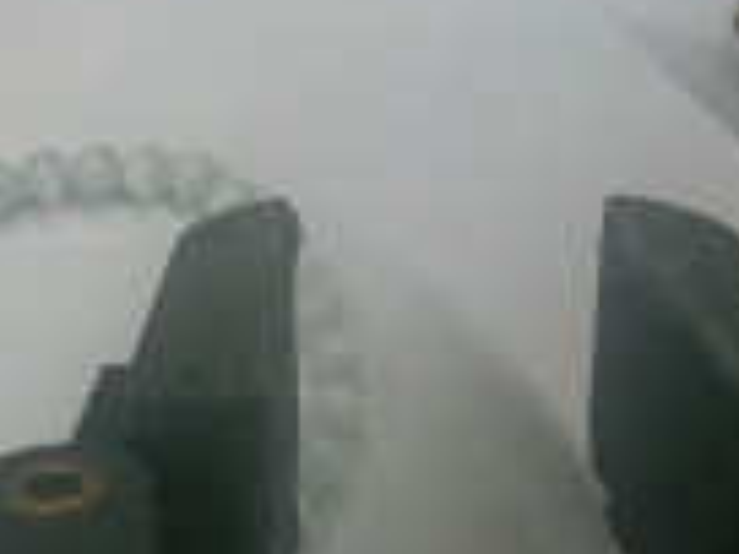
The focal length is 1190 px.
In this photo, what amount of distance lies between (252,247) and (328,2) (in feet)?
0.221

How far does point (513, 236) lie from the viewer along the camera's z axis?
0.434 feet

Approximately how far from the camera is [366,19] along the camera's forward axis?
15.1 cm

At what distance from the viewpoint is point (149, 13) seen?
0.152 m

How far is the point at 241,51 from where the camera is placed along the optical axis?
14.8 cm

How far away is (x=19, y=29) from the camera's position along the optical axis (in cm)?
15.1

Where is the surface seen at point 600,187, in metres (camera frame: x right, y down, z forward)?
(0.026, -0.010, 0.136)

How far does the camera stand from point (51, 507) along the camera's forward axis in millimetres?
68

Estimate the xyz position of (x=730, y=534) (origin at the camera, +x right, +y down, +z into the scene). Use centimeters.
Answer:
(2.3, 1.6, 7.4)

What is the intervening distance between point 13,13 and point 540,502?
0.092 m

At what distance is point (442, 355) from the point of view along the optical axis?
0.124 metres

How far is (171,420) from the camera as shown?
0.073m

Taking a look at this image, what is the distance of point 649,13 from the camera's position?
0.498 feet

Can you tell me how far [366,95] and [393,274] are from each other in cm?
2.6

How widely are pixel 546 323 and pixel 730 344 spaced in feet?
0.163

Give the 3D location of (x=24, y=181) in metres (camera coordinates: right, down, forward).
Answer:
(-0.039, -0.011, 0.134)

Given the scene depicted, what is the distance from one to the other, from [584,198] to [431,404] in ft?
0.105

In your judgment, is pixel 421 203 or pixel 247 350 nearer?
pixel 247 350
